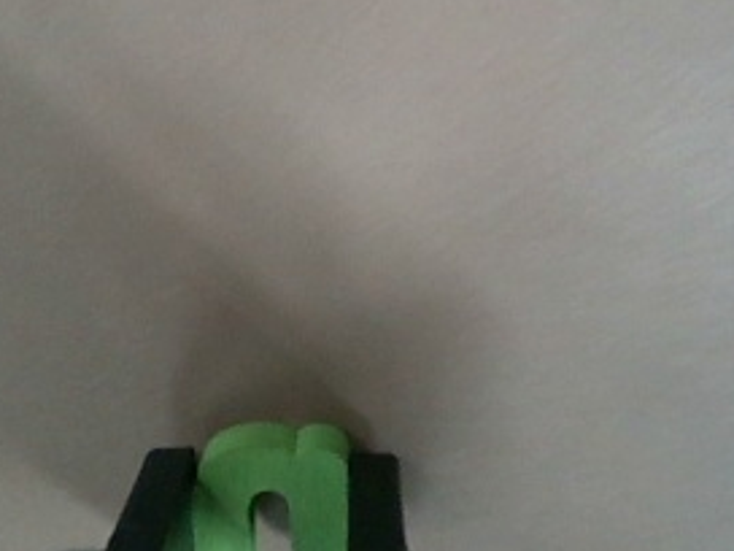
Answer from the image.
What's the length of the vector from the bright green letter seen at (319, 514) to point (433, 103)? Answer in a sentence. Taking depth into account, the bright green letter seen at (319, 514) and point (433, 103) are 6.2 cm apart.
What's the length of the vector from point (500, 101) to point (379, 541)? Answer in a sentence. Taking depth into account, point (500, 101) and point (379, 541) are 6.2 cm apart.
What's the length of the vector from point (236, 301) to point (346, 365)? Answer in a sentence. Taking depth into account, point (236, 301) and point (346, 365) are 1.9 cm apart.
